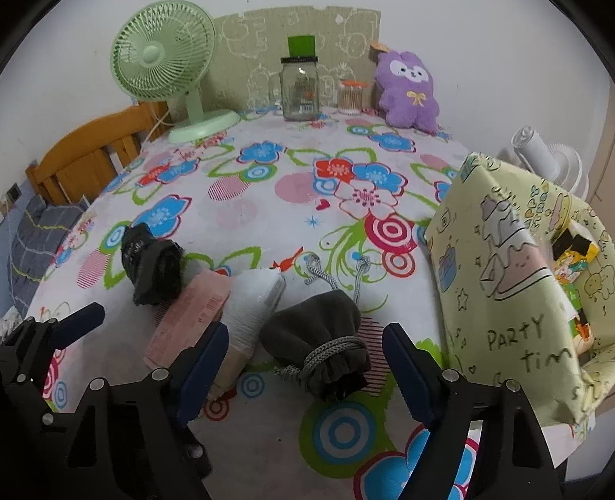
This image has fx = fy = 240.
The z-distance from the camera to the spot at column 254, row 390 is 127mm.
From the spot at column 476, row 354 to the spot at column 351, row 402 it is 78mm.
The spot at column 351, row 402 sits 120mm from the camera.
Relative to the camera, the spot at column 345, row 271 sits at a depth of 186mm.
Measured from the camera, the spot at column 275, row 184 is 274mm away.
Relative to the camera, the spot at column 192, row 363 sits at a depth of 75mm.
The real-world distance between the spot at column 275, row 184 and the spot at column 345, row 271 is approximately 145mm.
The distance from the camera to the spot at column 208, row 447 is 98mm.
